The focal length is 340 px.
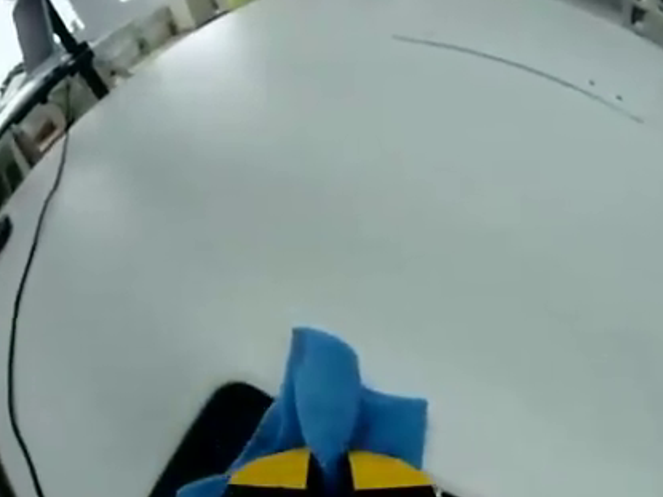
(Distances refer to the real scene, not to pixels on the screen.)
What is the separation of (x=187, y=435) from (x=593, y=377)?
197 mm

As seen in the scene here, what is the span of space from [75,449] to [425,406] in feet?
0.65

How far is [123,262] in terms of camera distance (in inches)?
8.06

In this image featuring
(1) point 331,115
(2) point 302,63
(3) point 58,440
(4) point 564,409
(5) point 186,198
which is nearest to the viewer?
(4) point 564,409

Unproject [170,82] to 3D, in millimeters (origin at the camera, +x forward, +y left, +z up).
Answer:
(393, 217, 242)

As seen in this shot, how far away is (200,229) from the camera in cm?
20.6

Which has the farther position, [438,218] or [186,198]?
[186,198]

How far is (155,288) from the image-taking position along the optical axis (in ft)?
0.61

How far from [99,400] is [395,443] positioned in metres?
0.17

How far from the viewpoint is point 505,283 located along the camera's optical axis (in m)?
0.15

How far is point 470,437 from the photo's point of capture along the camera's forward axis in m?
0.12

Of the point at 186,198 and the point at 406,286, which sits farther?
the point at 186,198

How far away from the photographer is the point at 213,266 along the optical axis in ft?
0.61

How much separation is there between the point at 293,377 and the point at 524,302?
115 mm

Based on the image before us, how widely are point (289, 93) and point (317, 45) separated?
125mm

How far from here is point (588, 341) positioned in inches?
4.98

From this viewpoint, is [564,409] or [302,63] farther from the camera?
[302,63]

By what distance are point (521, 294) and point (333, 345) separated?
0.10 metres

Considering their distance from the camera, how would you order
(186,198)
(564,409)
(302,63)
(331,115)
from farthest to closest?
(302,63)
(331,115)
(186,198)
(564,409)

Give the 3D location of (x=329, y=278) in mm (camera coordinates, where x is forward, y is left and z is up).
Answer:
(169, 1, -15)

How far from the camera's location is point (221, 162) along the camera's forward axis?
244mm

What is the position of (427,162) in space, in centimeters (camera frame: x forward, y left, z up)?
(20.7, -6.1, 5.7)

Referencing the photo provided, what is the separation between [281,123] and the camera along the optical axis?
259 mm
